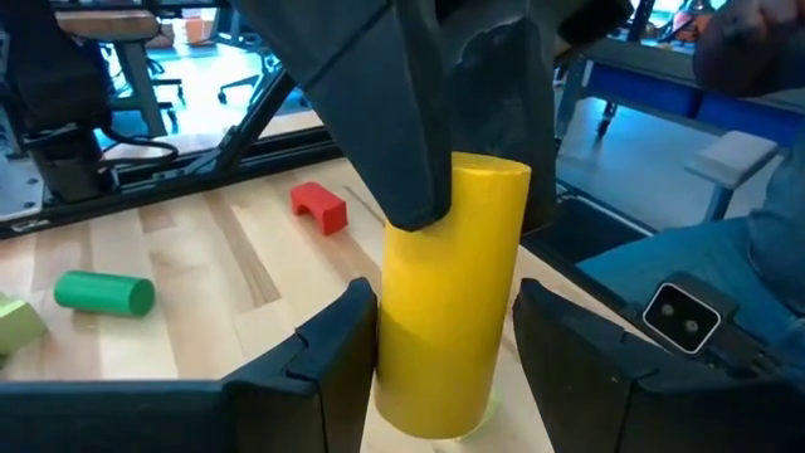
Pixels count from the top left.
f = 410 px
60 millimetres wide hole, the green cylinder near x=88, y=291 pass or not
Yes
Compare the depth of the green cylinder near x=88, y=291 and the red block near x=315, y=201. Which is farther?
The red block lies farther out.
What's the depth to the yellow cylinder near x=448, y=262?
Roughly 81 millimetres from the viewpoint.
